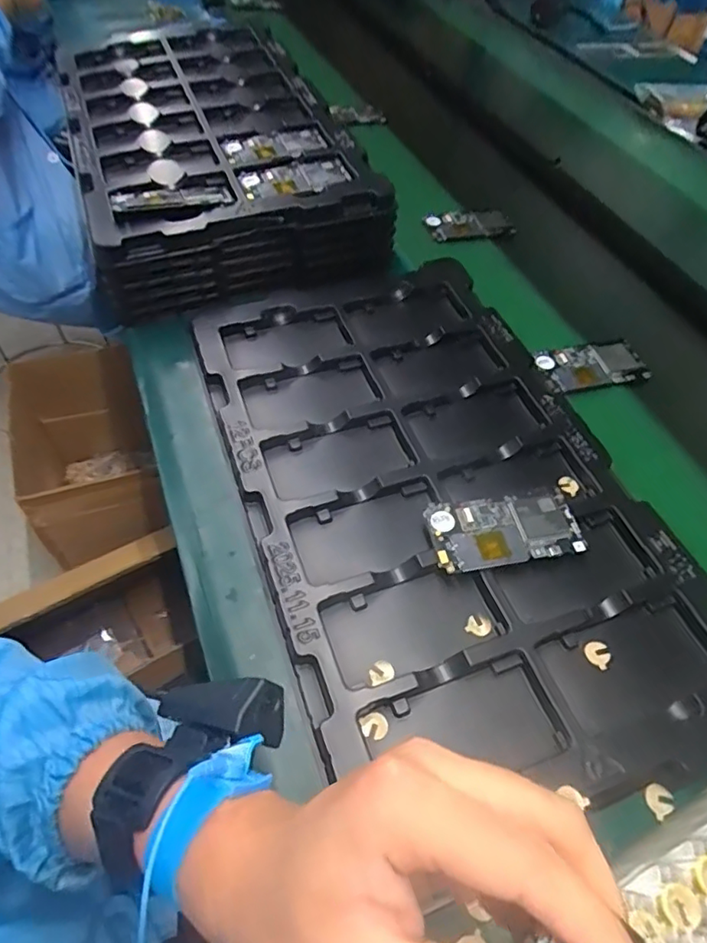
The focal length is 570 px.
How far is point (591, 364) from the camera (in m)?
0.636
